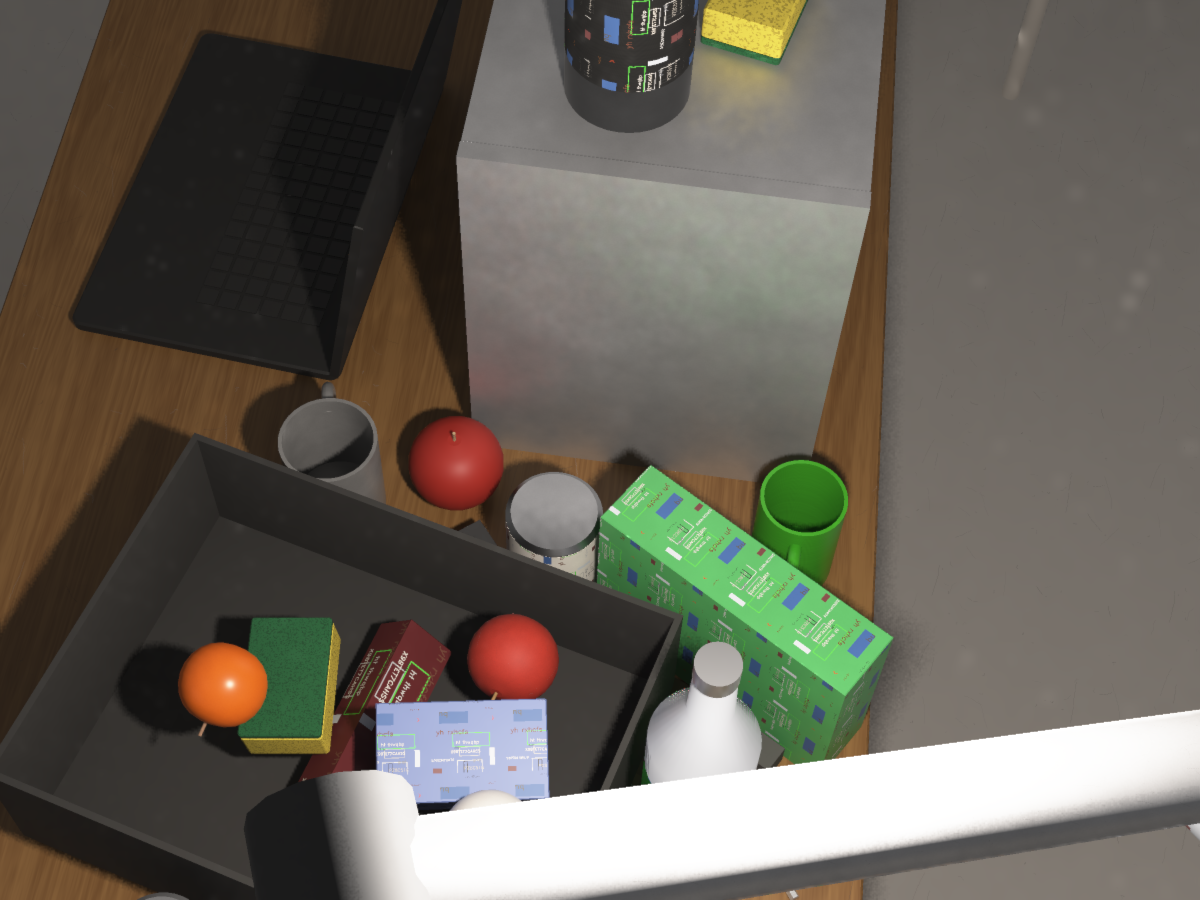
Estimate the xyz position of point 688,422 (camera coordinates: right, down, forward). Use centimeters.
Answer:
(7.1, -2.2, 149.5)

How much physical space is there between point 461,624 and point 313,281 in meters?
0.358

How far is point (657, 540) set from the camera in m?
1.345

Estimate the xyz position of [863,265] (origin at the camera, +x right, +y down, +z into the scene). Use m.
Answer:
(0.237, -0.166, 1.680)

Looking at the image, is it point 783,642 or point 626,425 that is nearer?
point 783,642

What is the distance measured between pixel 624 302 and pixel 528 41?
0.200m

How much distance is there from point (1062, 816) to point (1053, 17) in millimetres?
2497

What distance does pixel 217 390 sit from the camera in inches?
62.63

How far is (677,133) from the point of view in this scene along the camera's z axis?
1.274 m

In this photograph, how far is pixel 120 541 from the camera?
1.512 m

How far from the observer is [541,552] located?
139.4cm

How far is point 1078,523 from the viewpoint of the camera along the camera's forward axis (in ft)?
8.346

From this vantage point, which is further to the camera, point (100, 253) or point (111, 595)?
point (100, 253)

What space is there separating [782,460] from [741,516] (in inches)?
2.31

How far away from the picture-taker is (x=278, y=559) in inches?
59.15

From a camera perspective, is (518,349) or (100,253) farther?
(100,253)

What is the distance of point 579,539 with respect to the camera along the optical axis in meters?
1.397
